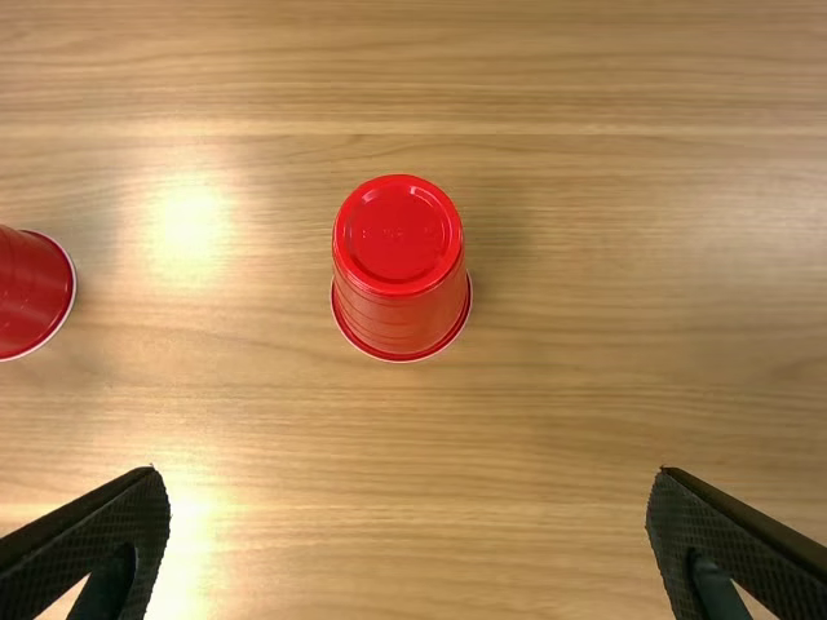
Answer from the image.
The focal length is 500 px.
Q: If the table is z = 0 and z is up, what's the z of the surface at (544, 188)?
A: It's 0.0 cm up.
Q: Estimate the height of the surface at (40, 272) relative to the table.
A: It's 2.7 cm up.
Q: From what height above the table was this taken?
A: The camera is at 34.0 cm.
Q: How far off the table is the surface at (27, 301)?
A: It's 3.1 cm up.
